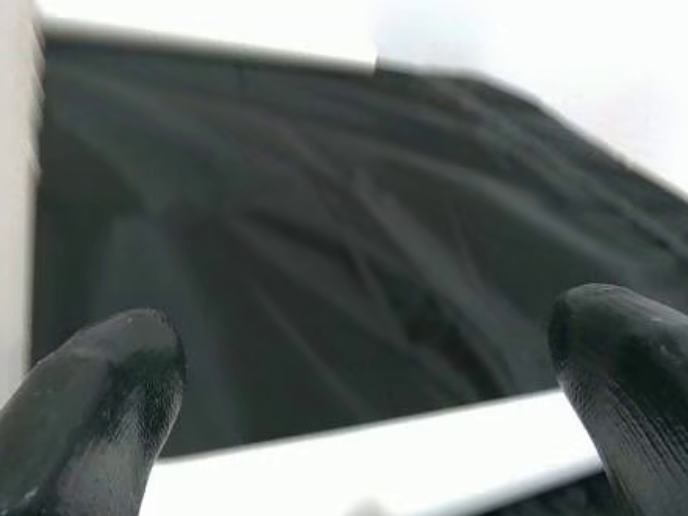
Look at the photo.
From the viewpoint of this photo, point (250,319) is 10.8 inches away.
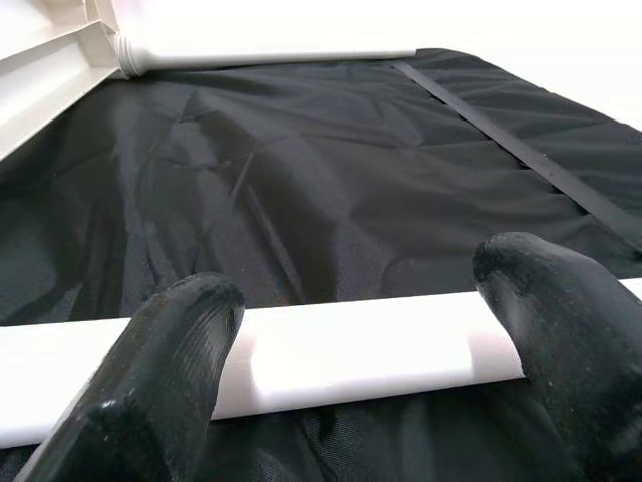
From the viewpoint of this photo, point (156,186) is 10.7 inches away.
